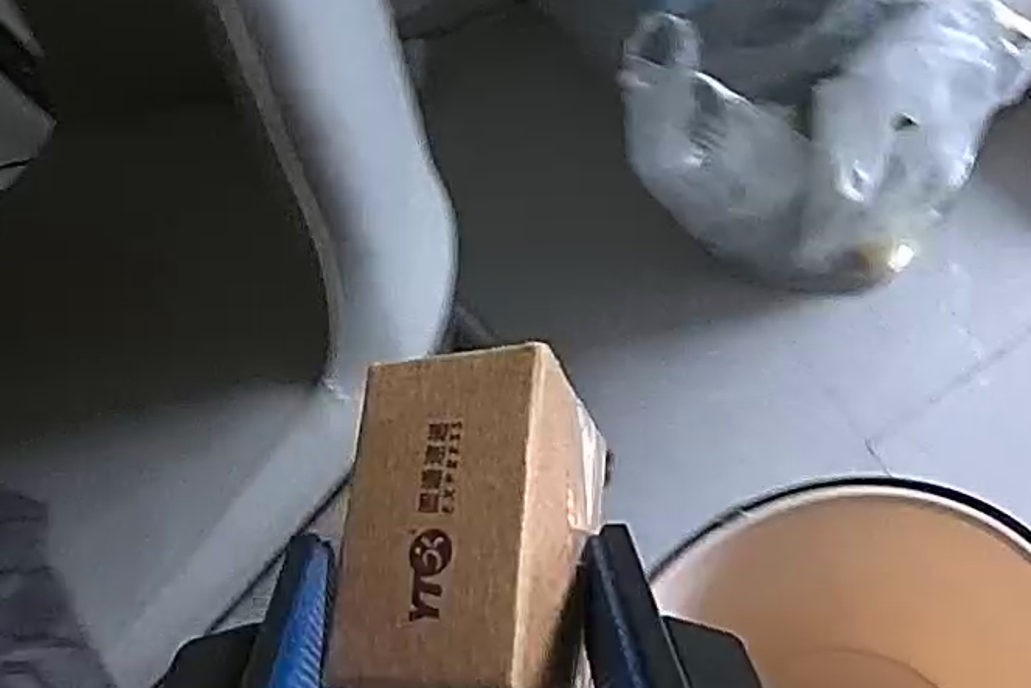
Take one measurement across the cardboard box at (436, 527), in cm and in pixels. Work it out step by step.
Real size ≈ 2.9 cm
Edges: (348, 516), (580, 545)
Size in pixels = √((580 − 348)² + (545 − 516)²) = 234 px
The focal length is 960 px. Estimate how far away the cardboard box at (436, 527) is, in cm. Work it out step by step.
Distance from the camera = focal length × real size ÷ size in pixels = 960 × 2.9 ÷ 234 = 11.9 cm
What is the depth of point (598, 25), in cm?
103.8
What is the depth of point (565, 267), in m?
1.032
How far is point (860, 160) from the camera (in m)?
0.755
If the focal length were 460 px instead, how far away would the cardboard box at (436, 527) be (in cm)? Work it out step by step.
Distance from the camera = focal length × real size ÷ size in pixels = 460 × 2.9 ÷ 234 = 5.7 cm
